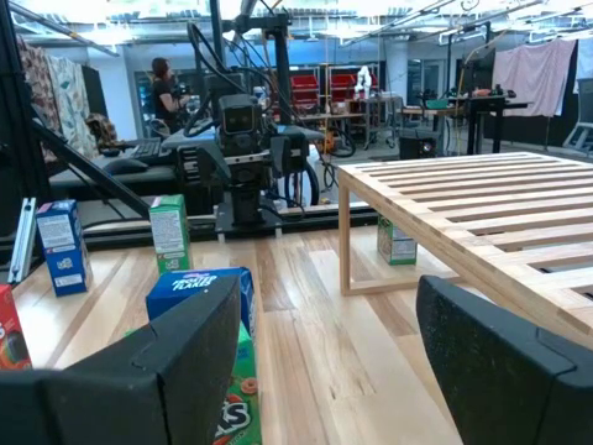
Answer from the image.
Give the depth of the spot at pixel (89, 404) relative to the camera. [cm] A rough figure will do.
4 cm
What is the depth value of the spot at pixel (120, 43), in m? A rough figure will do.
4.26 m
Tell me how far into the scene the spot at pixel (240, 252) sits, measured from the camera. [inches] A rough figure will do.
27 in
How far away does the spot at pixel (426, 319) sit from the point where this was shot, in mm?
99 mm
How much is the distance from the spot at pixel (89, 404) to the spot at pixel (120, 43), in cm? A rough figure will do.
500 cm
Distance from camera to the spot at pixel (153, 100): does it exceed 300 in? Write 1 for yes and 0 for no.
0
